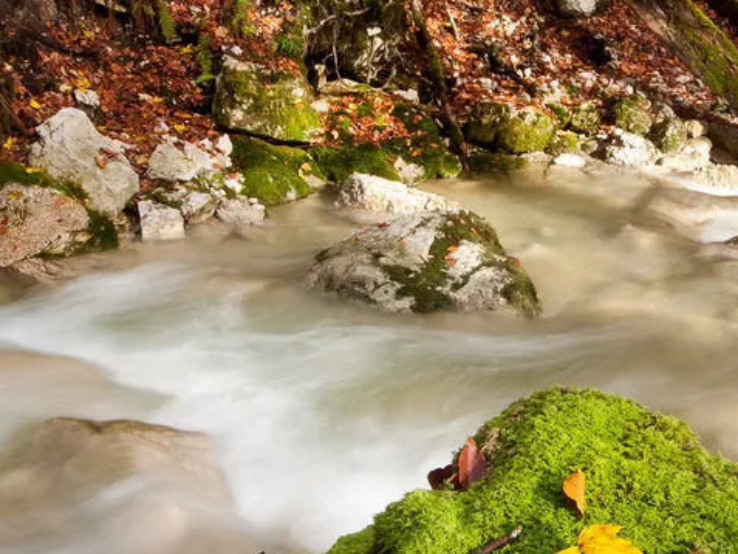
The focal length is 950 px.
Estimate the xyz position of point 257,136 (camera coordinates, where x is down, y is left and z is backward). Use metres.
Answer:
(-1.35, 1.01, -9.17)

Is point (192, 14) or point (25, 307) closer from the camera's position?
point (25, 307)

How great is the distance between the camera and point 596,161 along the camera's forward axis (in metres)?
10.0

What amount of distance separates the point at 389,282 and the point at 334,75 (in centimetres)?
388

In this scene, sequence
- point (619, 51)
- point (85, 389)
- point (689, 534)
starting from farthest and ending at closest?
point (619, 51), point (85, 389), point (689, 534)

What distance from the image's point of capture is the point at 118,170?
27.0ft

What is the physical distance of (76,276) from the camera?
7465mm

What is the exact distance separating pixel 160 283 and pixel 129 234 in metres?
0.81

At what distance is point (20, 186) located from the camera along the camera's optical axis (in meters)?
7.67

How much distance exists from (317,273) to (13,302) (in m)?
2.11

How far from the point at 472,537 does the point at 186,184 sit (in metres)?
6.78

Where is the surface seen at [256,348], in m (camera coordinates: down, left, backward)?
(0.48, 0.73, -6.66)

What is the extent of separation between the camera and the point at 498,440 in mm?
2459

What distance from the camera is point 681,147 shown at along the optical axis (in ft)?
33.5

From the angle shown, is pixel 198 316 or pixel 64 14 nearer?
pixel 198 316

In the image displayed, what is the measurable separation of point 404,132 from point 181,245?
2.82 meters

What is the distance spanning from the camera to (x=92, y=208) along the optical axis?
26.0ft

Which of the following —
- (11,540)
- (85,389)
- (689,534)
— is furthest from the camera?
(85,389)

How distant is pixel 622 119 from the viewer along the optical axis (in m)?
10.3

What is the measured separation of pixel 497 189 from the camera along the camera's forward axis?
30.9 ft

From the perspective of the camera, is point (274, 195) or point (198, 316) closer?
point (198, 316)

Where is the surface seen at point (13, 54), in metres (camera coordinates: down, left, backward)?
(-1.95, 3.03, -8.67)

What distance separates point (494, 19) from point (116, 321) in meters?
6.35
